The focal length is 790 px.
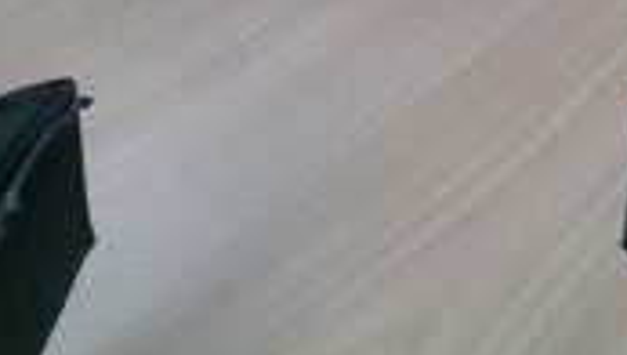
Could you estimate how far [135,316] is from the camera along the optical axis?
15.3 centimetres

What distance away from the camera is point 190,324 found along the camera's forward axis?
15.6 cm

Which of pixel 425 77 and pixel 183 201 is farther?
pixel 425 77

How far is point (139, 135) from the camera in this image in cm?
16.9

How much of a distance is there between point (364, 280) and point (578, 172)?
2.55 inches

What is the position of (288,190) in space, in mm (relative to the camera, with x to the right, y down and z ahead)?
(-6, 2, 173)

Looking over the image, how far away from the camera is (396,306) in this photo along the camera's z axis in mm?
168

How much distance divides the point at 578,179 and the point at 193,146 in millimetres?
94

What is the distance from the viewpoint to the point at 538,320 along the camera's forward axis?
0.176 m

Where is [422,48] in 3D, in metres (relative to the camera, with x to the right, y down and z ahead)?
(0.028, -0.033, 0.201)

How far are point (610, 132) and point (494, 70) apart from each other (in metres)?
0.033

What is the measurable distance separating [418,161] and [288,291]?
1.79 inches

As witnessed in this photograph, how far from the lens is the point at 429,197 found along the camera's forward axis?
0.597 feet

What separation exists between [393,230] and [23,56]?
9.0cm

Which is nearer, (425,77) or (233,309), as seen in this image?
(233,309)

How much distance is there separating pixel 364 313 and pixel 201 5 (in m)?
0.082

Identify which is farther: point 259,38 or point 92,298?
point 259,38

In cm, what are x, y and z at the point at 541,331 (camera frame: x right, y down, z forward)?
(4.8, 3.2, 17.5)

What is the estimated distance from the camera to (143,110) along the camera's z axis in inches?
6.77

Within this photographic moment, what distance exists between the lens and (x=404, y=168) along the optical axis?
0.183m

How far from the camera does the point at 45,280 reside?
0.088 m
